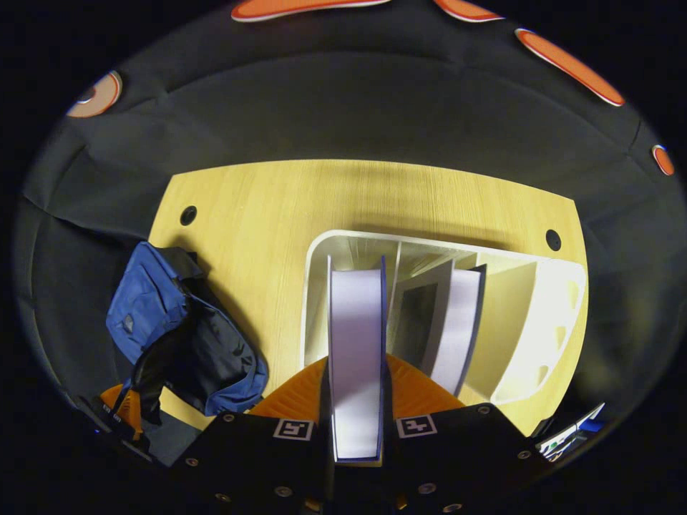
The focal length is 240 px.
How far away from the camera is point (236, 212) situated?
1.432ft

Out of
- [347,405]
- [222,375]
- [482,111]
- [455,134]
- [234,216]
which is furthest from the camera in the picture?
[234,216]

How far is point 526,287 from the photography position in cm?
20.5

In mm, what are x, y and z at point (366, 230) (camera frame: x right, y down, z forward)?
(41, -54, 405)

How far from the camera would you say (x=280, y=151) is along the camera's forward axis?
39.1 cm

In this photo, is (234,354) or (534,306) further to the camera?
(234,354)

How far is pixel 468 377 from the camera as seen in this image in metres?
0.28

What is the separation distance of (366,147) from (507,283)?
33.4 cm

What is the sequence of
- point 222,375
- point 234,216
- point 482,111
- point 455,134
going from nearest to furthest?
point 482,111 → point 455,134 → point 222,375 → point 234,216

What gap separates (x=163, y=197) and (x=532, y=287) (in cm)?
80.2

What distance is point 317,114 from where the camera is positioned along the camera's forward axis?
0.25 metres

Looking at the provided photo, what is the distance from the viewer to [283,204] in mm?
429

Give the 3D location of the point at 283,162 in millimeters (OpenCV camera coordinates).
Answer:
(-131, -236, 449)

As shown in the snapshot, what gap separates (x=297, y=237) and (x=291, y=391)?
34.5 centimetres

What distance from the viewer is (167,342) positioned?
0.30 m

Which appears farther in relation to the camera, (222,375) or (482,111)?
(222,375)

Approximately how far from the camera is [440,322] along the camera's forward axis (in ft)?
0.50

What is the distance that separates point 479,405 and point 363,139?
15.37 inches

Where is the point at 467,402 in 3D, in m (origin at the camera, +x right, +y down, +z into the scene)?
(0.244, 0.323, 0.315)

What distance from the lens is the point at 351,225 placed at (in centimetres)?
41.0

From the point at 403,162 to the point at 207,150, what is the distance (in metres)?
0.40

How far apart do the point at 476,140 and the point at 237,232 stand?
18.46 inches
